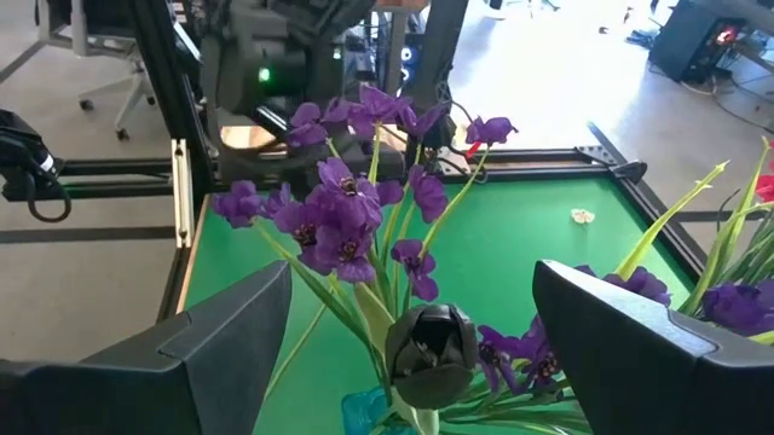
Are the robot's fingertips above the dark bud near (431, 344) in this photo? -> yes
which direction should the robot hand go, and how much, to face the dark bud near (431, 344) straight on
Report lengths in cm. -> right by 0.6 / down by 3.6
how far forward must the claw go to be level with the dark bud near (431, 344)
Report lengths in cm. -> 1.7
